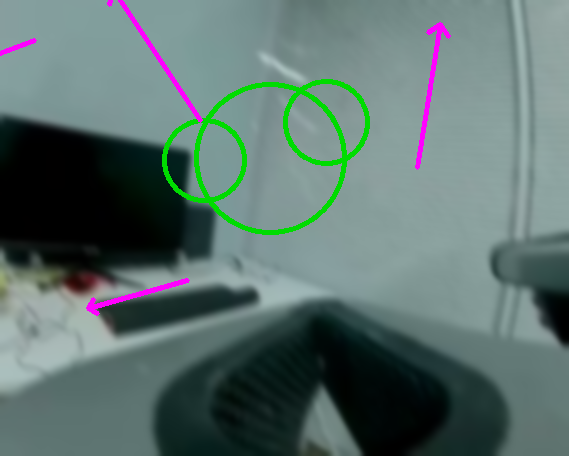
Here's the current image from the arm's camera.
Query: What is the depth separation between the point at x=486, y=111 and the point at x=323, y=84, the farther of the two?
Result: 0.439 m
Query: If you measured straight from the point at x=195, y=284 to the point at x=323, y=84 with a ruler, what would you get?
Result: 1.024 m
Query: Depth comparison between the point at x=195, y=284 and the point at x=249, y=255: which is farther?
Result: the point at x=249, y=255
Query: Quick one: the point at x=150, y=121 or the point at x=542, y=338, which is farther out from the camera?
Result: the point at x=150, y=121
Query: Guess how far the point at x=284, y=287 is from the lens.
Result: 1.203 m
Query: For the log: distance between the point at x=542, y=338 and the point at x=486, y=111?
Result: 0.771 m
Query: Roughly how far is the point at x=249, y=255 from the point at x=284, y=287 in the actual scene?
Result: 0.422 m
